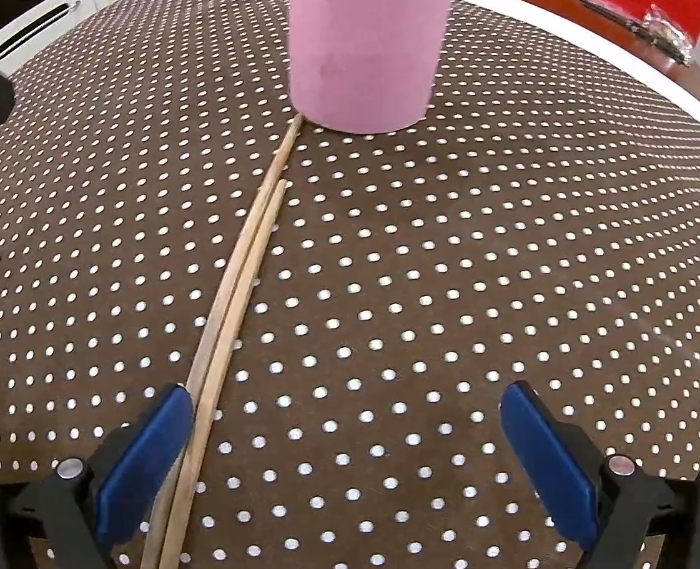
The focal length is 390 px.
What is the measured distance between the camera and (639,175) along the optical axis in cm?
19.3

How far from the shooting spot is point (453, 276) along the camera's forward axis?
0.484 feet

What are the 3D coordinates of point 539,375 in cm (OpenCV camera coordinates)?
(7.0, 3.4, 12.8)

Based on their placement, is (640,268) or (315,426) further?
(640,268)

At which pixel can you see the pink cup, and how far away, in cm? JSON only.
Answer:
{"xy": [366, 24], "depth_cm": 13.4}

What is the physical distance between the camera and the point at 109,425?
0.110 metres

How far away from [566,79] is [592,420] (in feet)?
0.867

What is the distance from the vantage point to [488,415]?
121mm

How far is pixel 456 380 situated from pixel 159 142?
184 mm

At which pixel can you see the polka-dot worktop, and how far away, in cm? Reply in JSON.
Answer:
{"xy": [532, 242], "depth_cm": 15.8}

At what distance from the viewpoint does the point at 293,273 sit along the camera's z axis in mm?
145

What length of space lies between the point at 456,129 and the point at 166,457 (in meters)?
0.199

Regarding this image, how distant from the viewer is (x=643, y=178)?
7.55 inches

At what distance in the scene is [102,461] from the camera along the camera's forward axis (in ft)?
0.215

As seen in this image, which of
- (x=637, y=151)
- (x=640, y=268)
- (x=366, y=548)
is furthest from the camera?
(x=637, y=151)

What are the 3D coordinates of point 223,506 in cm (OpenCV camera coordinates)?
(-3.9, 7.0, 10.2)

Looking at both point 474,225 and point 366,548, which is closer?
point 366,548

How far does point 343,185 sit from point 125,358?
11.6 centimetres

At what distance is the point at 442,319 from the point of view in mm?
138
